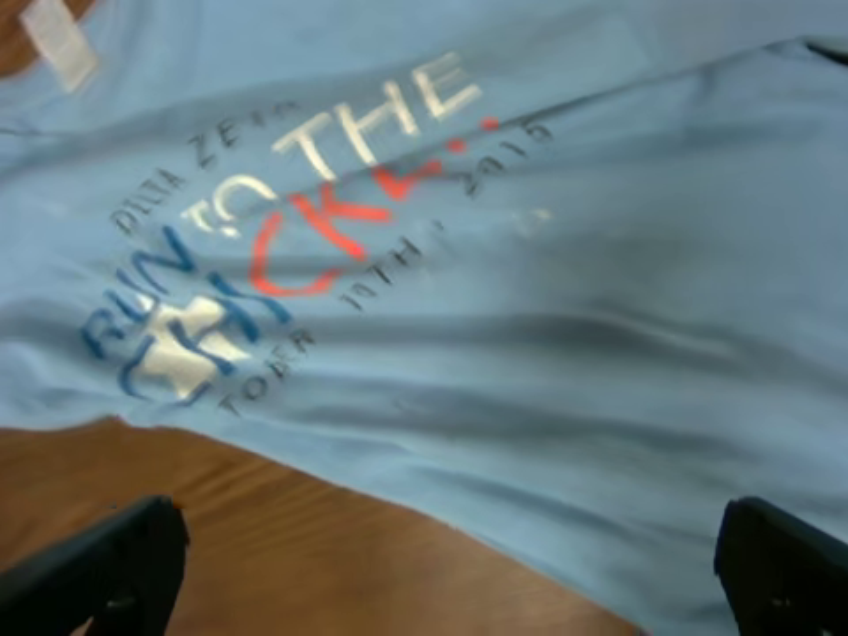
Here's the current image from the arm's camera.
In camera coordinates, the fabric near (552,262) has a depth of 29.5 cm.
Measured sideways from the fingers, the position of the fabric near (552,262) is 5.1 cm right.
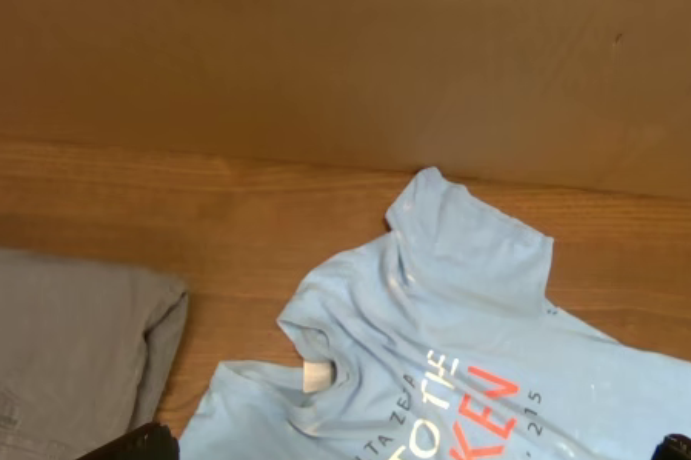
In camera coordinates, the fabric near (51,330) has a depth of 38.6 cm.
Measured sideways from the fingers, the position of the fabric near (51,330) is 28.6 cm left.
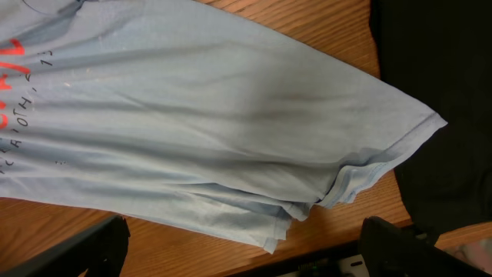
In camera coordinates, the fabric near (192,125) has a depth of 30.7 cm.
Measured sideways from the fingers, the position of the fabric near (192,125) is 6.4 cm left.
